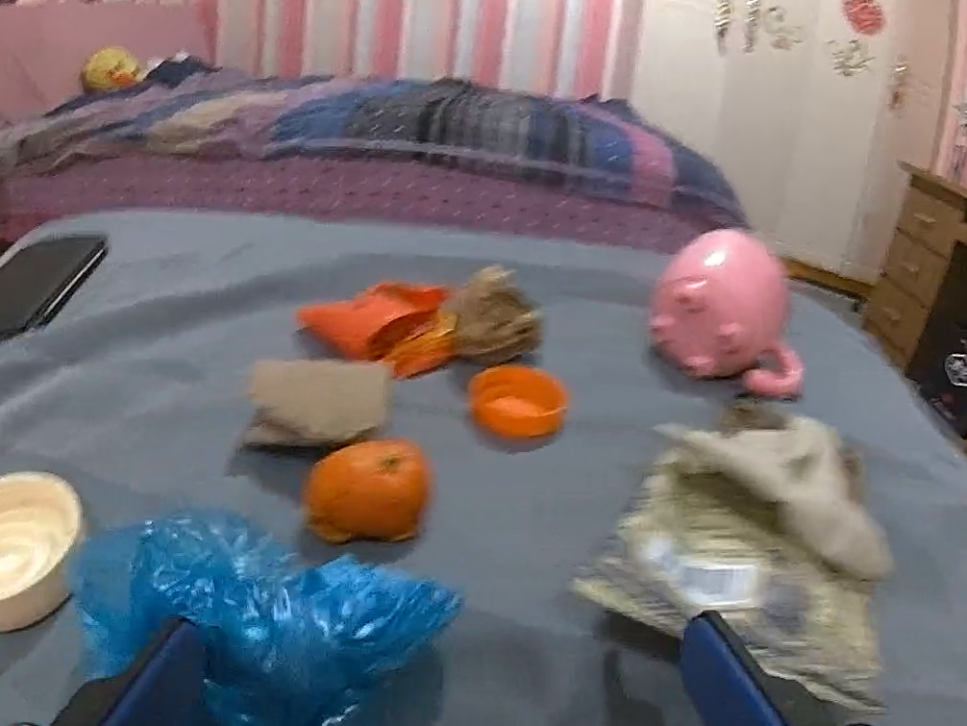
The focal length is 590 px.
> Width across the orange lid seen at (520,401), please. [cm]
4.4 cm
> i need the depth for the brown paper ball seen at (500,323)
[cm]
27.5 cm
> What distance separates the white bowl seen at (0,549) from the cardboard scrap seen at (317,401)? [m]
0.129 m
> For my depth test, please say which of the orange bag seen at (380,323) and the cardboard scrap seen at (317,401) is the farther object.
the orange bag
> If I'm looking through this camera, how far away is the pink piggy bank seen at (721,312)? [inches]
10.9 in
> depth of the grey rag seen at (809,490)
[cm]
16.2 cm
